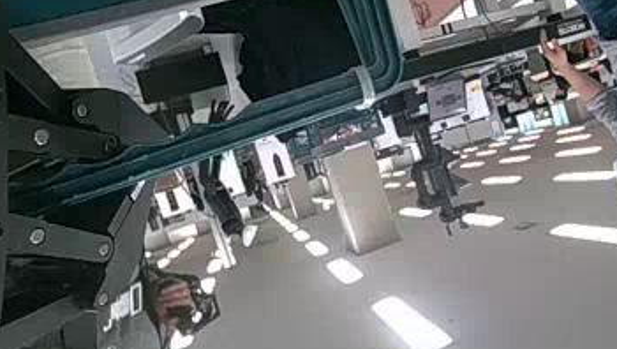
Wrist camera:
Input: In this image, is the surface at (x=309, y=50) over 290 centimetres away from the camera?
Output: no
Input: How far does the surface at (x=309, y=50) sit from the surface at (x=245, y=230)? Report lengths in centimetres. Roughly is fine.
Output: 133 centimetres
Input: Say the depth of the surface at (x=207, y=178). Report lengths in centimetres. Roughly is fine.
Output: 263 centimetres
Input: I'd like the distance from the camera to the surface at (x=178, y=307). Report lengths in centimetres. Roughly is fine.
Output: 102 centimetres
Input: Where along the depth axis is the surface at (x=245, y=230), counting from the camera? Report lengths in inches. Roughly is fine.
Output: 110 inches
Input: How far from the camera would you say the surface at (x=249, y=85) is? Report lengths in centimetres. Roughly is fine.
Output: 319 centimetres
